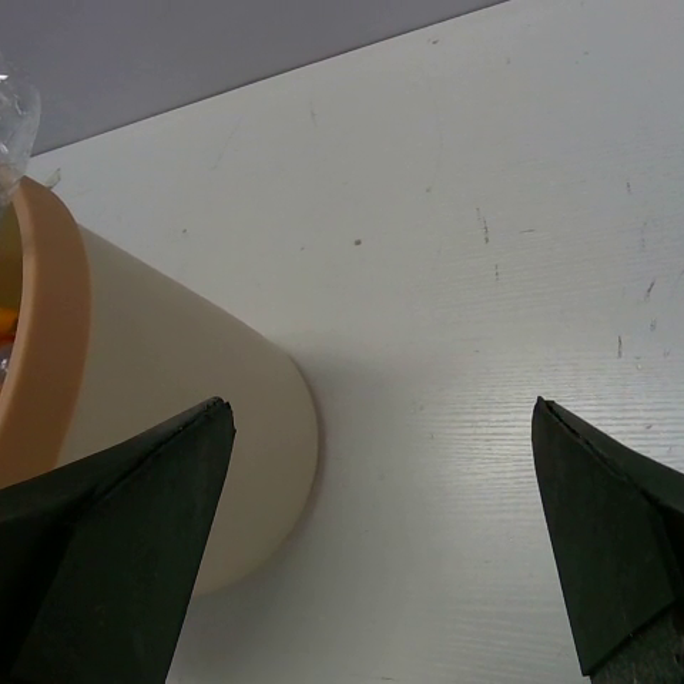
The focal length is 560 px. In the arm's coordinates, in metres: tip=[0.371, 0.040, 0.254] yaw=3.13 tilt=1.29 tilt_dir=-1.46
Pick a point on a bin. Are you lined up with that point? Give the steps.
Bin: at (163, 386)
Spot straight below the gripper: (544, 504)
Error right in the picture ≈ -0.150 m
Error up in the picture ≈ 0.043 m
Picture right, in the arm's axes = (cos(yaw), sin(yaw)) = (cos(3.13), sin(3.13)) = (-1.000, 0.012)
Picture up, in the arm's axes = (-sin(yaw), cos(yaw)) = (-0.012, -1.000)
Move = error right × picture right + error up × picture up = -0.150 × (-1.000, 0.012) + 0.043 × (-0.012, -1.000) = (0.149, -0.045) m
Target = tip + move = (0.371, 0.040) + (0.149, -0.045) = (0.520, -0.005) m
Length of the move = √(0.149² + (-0.045)²) = 0.156 m
Lined up (within 0.02 m)? 0.156 ≥ 0.02, so no
